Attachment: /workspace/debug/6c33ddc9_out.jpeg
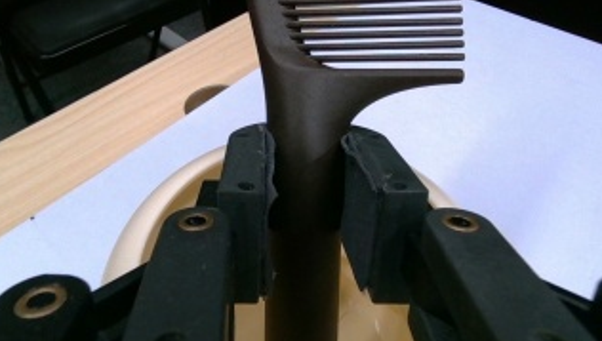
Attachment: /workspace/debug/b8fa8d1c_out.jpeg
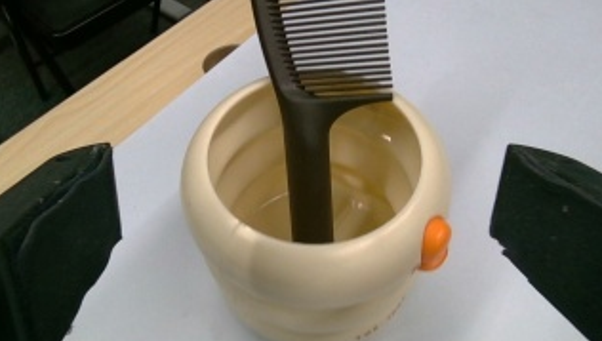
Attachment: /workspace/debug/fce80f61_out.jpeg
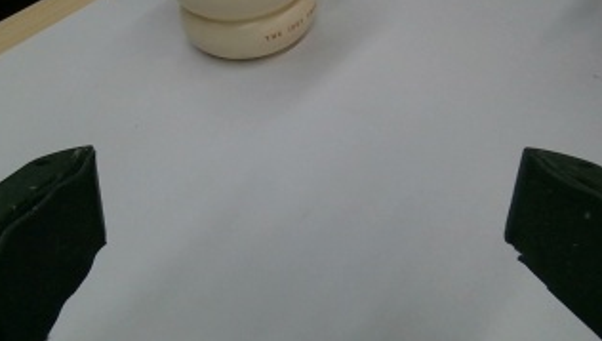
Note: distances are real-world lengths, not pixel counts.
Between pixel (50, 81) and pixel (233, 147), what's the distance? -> Somewhere around 16.7 centimeters.
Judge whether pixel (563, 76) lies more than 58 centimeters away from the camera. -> no
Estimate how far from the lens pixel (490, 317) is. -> 18.2 centimeters from the camera.
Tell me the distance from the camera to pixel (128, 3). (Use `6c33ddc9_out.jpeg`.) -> About 81.5 centimeters from the camera.
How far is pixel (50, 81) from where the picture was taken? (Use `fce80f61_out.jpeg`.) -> Looks like 29.9 centimeters.
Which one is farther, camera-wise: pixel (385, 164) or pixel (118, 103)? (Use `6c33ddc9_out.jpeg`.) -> Pixel (118, 103), by depth.
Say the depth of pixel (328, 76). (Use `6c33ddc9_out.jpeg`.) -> Roughly 9.6 centimeters.
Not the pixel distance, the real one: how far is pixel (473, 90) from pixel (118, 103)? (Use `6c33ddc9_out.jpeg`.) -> Close to 26.7 centimeters.
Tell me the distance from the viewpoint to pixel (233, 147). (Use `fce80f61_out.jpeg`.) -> Depth: 24.7 centimeters.
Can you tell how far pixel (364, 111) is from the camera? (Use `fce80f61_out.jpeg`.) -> Estimated at 25.9 centimeters.
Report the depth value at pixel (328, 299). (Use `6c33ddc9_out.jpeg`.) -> Depth: 10.8 centimeters.
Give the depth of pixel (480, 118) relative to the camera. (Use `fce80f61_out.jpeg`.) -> About 25.0 centimeters.
